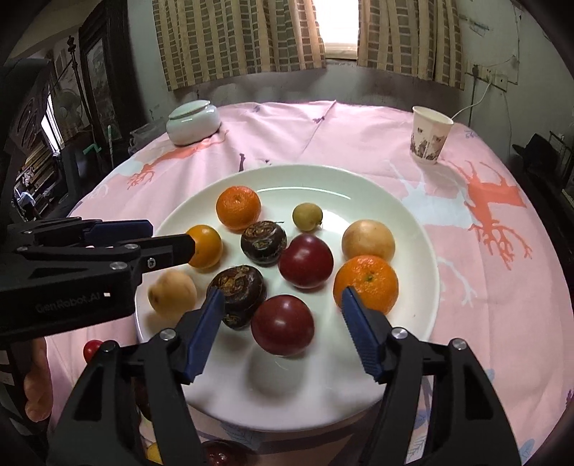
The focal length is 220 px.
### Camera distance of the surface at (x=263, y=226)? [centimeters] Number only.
19.6

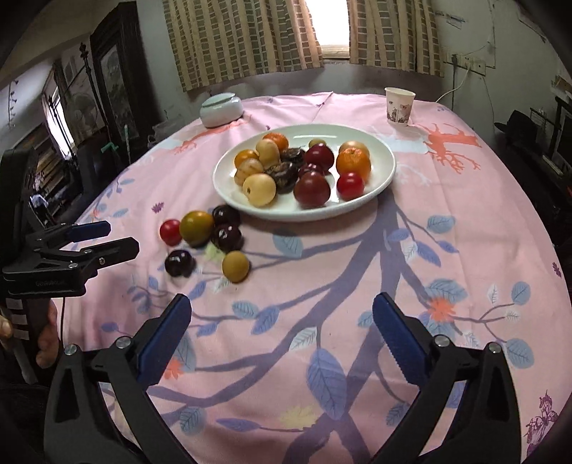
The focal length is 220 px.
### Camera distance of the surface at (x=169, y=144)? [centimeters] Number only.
54.9

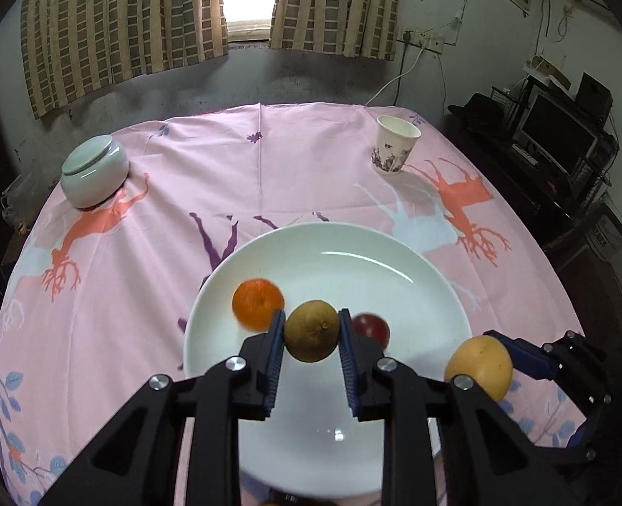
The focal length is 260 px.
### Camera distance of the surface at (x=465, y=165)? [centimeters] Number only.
42.3

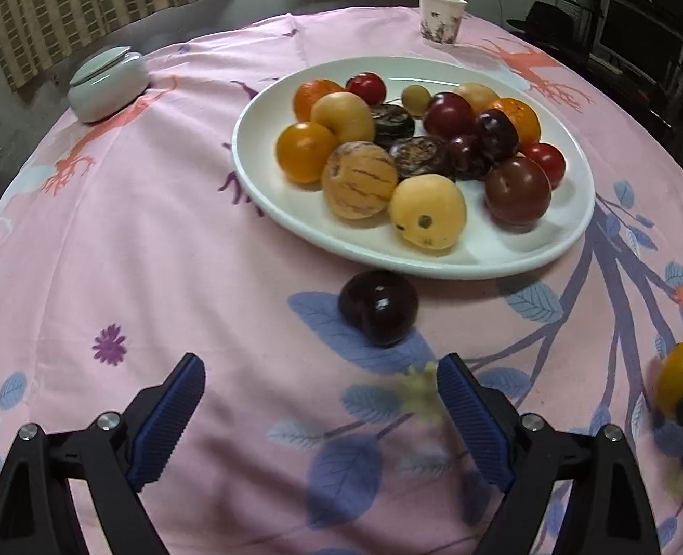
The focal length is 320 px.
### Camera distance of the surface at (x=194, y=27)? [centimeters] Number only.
73.3

